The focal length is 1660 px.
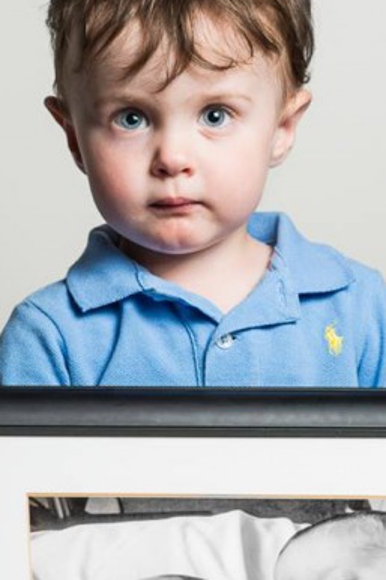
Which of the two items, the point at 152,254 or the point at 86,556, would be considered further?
the point at 152,254

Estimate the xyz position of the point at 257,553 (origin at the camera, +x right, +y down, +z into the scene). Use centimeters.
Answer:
(4, 17, 108)

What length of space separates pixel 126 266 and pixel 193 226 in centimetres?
8

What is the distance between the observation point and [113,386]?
1.11m

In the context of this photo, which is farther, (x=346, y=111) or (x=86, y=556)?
(x=346, y=111)

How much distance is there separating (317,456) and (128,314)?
255 mm

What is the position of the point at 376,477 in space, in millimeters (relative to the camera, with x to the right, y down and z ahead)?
(123, 125, 1110)

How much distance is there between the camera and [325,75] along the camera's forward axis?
194 centimetres

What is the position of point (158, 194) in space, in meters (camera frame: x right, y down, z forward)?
(-0.03, -0.07, 1.25)

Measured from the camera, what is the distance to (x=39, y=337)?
1.30 m

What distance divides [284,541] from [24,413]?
0.19m

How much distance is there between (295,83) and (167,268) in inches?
7.2

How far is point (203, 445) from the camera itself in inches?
43.4

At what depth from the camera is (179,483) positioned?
3.57 feet

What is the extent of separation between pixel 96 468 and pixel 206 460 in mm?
73

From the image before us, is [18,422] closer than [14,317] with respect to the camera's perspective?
Yes

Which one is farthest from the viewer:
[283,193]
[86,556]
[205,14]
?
[283,193]

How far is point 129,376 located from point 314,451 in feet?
0.73

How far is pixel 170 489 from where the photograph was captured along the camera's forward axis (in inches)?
42.7

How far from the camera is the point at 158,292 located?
1.30m

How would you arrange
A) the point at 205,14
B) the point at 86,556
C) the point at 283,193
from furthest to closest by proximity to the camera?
the point at 283,193, the point at 205,14, the point at 86,556

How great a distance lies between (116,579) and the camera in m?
1.05

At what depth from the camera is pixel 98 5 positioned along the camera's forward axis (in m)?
1.28
